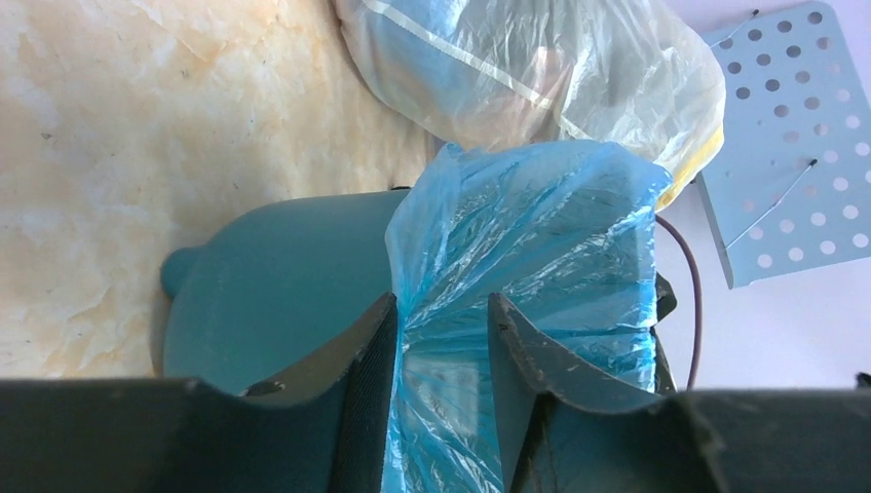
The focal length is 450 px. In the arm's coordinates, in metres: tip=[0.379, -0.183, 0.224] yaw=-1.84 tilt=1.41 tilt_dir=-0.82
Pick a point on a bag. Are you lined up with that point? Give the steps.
Bag: at (509, 74)
Spot straight below the gripper: (26, 302)
Offset right in the picture ≈ 0.292 m
Offset up in the picture ≈ 0.240 m
Picture right, in the arm's axes = (cos(yaw), sin(yaw)) = (cos(-1.84), sin(-1.84)) = (-0.266, -0.964)
Picture up, in the arm's axes = (-sin(yaw), cos(yaw)) = (0.964, -0.266)
Move = offset right × picture right + offset up × picture up = 0.292 × (-0.266, -0.964) + 0.240 × (0.964, -0.266) = (0.154, -0.345) m
Goal = tip + move = (0.379, -0.183) + (0.154, -0.345) = (0.533, -0.528) m
Distance to move = √(0.154² + (-0.345)²) = 0.378 m
Lined up (within 0.02 m)? 0.378 ≥ 0.02, so no
